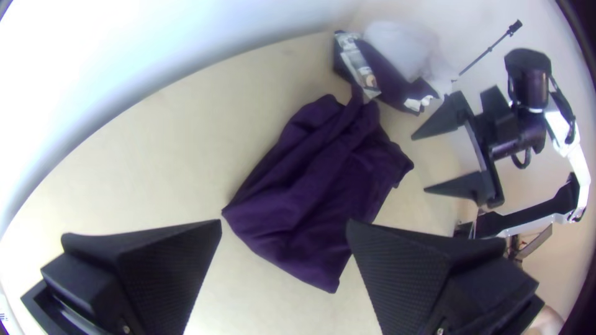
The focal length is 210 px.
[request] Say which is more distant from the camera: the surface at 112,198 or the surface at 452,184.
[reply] The surface at 112,198
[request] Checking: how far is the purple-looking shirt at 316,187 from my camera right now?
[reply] Around 26.3 centimeters
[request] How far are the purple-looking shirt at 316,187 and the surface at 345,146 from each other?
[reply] Around 7.5 centimeters
